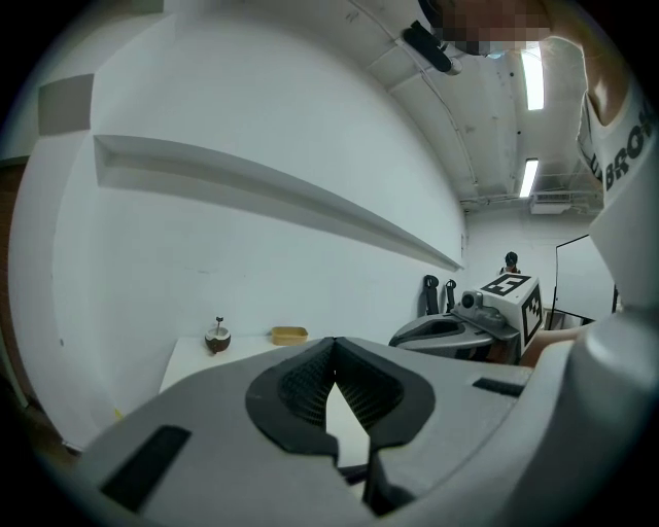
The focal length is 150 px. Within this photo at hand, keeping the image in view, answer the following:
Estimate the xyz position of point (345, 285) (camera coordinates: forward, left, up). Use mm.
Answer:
(1066, -93, -166)

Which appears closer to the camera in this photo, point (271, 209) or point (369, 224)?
point (271, 209)

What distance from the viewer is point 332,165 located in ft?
2.575

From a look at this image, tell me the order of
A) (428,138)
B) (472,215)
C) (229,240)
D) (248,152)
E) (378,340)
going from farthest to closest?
(472,215)
(428,138)
(378,340)
(229,240)
(248,152)

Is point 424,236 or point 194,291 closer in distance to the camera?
point 194,291

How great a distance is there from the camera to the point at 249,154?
1.705 feet

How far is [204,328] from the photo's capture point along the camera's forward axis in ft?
1.817

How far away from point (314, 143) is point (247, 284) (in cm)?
80.3

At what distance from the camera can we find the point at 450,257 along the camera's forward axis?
2423mm

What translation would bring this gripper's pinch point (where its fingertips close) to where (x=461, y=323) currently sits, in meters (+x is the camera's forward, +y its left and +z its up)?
(0.036, -0.146, -0.021)

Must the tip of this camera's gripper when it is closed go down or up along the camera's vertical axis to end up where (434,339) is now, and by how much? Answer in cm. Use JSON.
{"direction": "down", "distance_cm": 2.1}

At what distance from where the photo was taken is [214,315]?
23.10 inches

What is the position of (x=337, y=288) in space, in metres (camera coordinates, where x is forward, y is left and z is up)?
(1.020, -0.034, -0.179)

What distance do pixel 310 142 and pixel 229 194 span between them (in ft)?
1.597

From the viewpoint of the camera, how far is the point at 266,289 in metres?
0.736

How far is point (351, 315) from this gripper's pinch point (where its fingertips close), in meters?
1.076

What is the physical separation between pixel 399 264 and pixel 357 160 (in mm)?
1061

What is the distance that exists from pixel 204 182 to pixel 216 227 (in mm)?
221

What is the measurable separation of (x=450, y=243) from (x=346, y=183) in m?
2.602

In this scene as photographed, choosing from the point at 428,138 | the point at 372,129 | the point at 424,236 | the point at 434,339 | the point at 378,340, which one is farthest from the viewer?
the point at 428,138

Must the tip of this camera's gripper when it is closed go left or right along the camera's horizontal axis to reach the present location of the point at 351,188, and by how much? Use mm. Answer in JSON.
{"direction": "right", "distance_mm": 110}

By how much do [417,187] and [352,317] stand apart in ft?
5.031

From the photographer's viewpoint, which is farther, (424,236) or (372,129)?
(424,236)

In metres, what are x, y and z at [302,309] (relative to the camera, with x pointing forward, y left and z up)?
(0.865, 0.172, -0.274)

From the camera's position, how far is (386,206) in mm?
1110

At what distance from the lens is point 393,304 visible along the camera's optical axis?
1.493 metres

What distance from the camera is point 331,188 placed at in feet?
2.580
